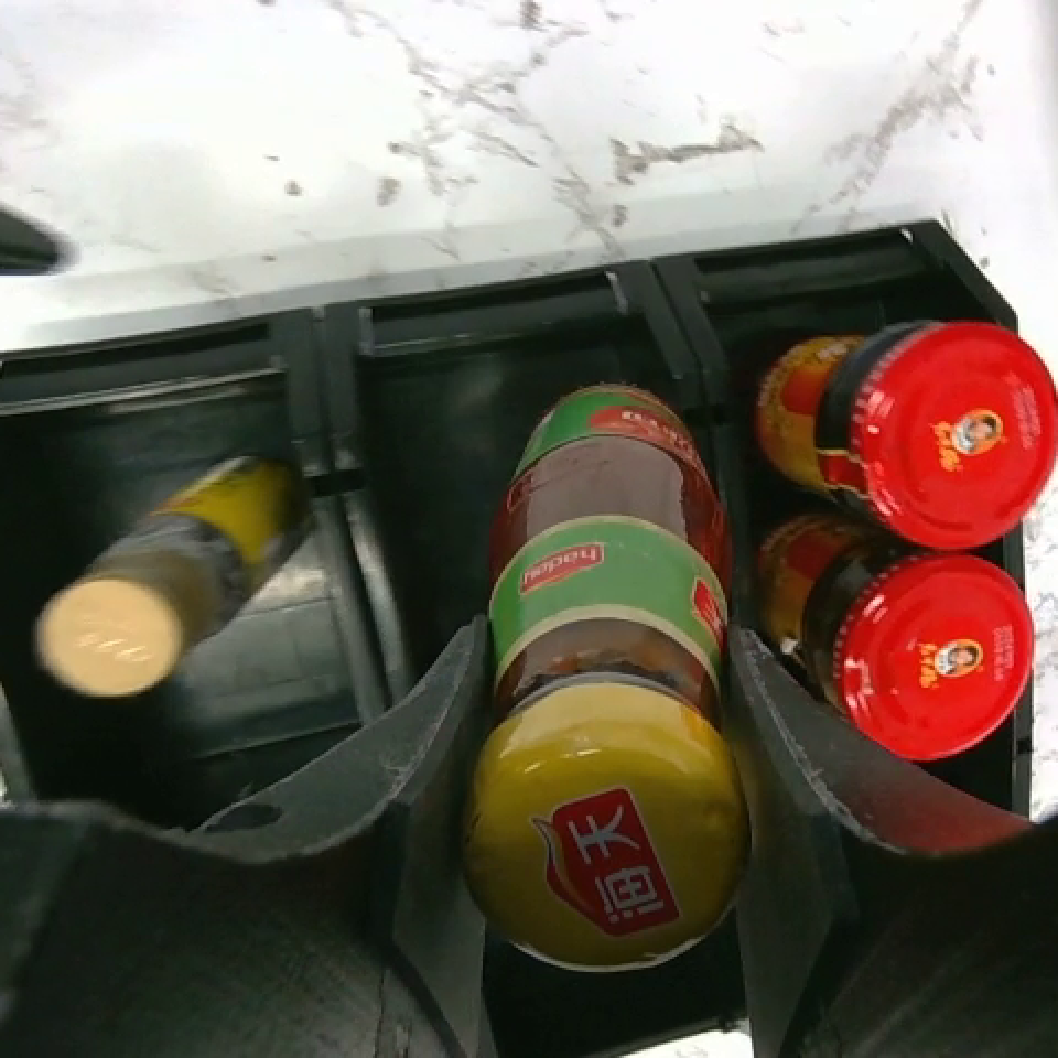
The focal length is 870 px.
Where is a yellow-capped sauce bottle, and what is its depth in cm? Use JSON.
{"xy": [609, 825], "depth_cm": 10.4}
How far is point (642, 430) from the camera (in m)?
0.195
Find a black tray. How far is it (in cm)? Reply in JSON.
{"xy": [746, 303], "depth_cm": 32.3}
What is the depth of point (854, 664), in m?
0.257
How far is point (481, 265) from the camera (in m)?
0.339
